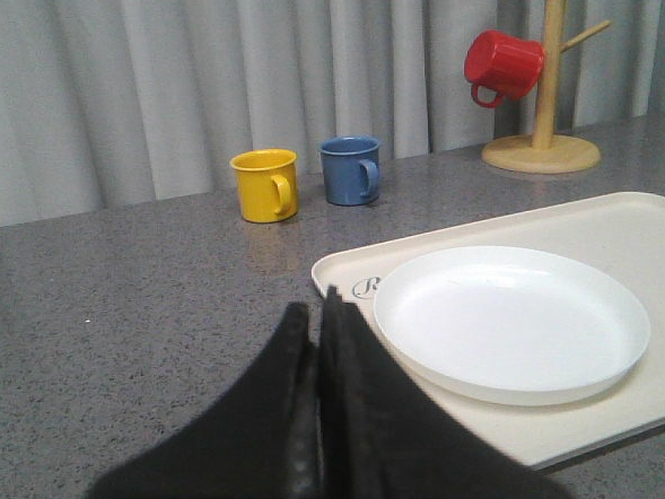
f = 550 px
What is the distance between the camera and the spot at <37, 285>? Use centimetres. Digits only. 54.0
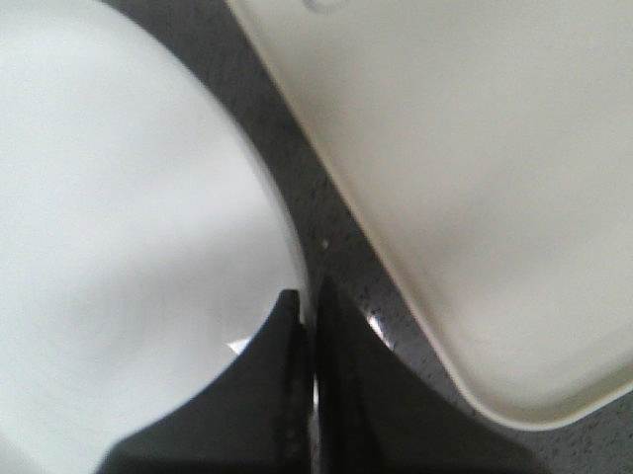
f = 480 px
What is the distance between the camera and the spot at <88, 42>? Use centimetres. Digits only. 14.8
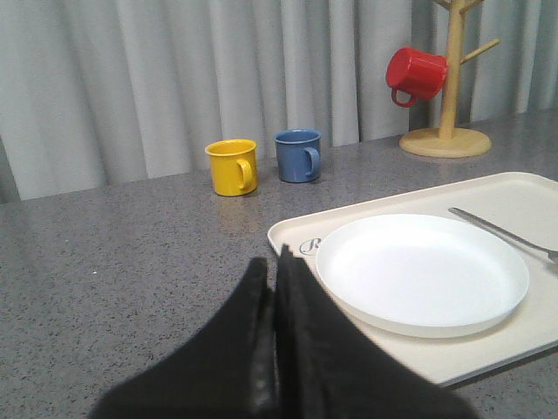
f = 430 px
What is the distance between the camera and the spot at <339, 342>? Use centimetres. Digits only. 7.5
